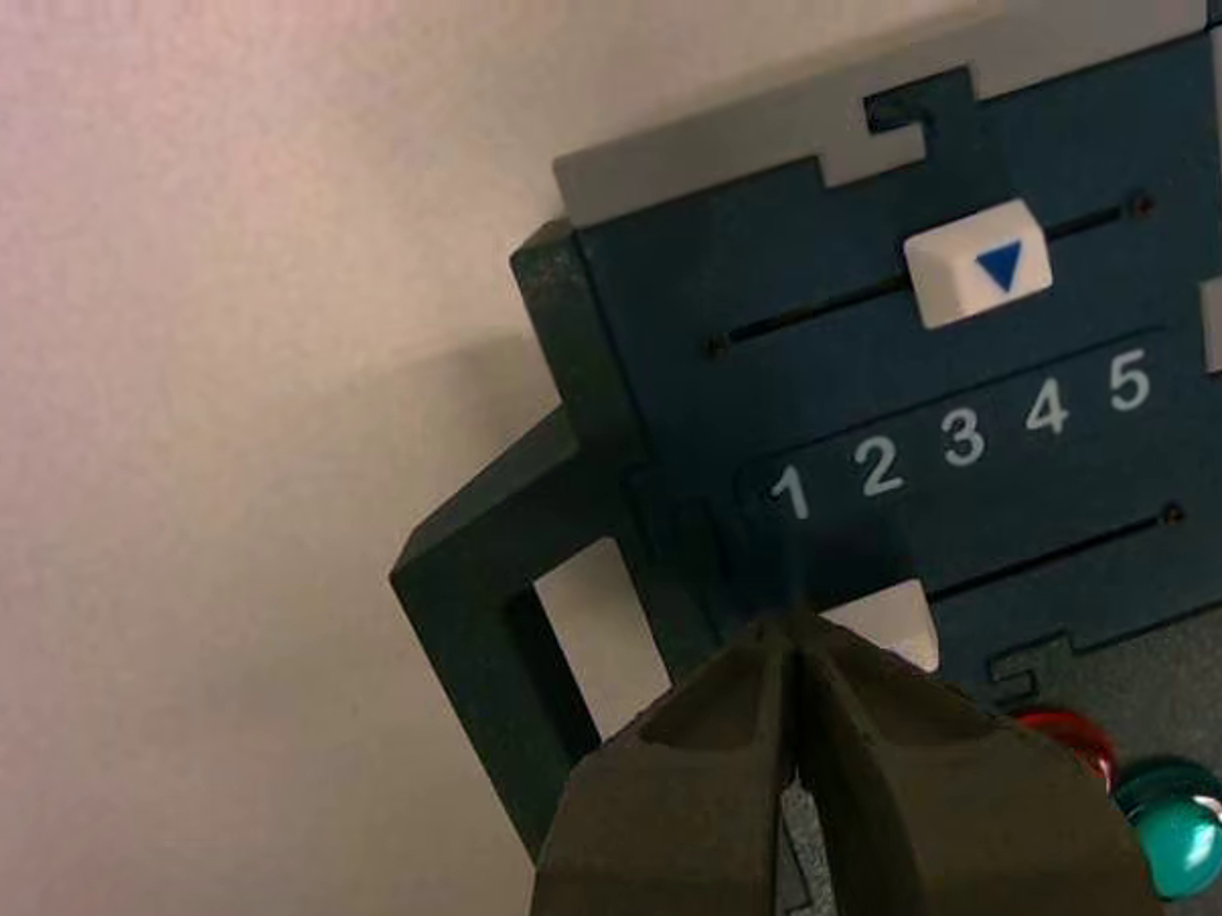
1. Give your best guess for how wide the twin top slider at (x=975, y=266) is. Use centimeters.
2 cm
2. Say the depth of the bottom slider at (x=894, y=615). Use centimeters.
15 cm
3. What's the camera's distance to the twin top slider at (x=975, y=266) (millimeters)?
121 mm
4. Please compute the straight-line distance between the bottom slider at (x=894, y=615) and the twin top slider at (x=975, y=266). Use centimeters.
6 cm
